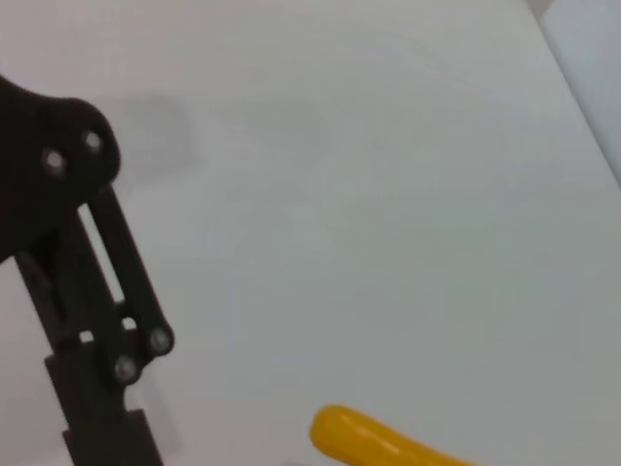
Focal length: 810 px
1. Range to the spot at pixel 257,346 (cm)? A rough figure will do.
about 34 centimetres
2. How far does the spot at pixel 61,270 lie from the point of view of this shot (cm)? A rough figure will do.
about 14 centimetres
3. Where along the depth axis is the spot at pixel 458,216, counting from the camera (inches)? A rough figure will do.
about 17 inches
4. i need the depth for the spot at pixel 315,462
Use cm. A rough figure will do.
about 31 centimetres
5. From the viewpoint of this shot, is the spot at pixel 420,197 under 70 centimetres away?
yes
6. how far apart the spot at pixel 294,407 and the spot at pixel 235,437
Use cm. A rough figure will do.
about 3 centimetres
